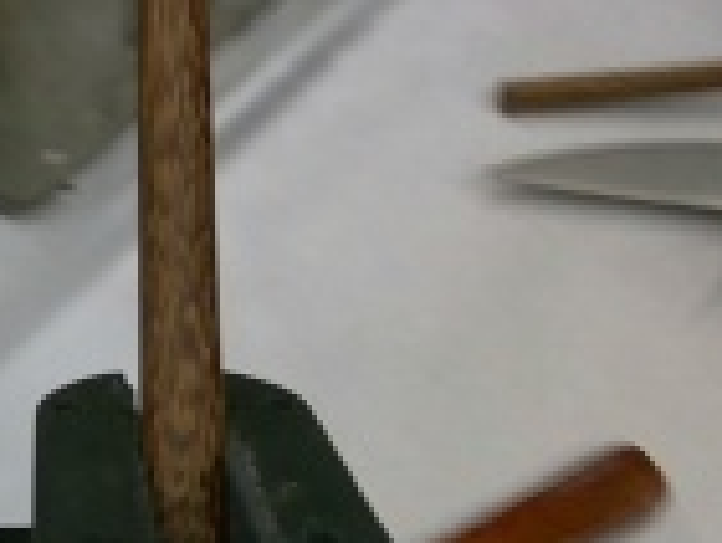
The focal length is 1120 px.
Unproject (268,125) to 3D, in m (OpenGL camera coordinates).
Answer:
(-0.024, 0.037, -0.289)

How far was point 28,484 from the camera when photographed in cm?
21.9

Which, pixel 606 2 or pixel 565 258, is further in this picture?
pixel 606 2

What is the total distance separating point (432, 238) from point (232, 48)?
0.073 meters

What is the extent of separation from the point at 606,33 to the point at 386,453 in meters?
0.149

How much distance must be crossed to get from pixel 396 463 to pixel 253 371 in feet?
0.120

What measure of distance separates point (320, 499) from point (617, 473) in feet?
0.569

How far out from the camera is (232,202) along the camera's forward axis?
273 millimetres

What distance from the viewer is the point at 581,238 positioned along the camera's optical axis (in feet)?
0.960

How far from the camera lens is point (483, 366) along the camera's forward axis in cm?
26.5

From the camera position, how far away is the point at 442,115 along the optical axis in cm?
30.4

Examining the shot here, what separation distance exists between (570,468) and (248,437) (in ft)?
0.560

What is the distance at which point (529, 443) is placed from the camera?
25.6 centimetres

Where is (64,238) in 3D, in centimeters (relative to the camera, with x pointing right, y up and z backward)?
(-6.9, 0.8, -25.5)

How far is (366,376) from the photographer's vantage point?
25.5 centimetres

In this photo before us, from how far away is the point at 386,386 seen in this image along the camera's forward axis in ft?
0.837

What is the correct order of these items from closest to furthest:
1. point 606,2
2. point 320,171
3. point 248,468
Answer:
point 248,468 → point 320,171 → point 606,2

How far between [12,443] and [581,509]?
0.118 m

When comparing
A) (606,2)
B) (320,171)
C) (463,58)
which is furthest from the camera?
(606,2)

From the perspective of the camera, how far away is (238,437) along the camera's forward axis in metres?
0.096

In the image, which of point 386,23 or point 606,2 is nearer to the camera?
point 386,23

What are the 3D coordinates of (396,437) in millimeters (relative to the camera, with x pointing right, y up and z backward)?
(7, -36, -248)

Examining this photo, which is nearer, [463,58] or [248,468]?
[248,468]
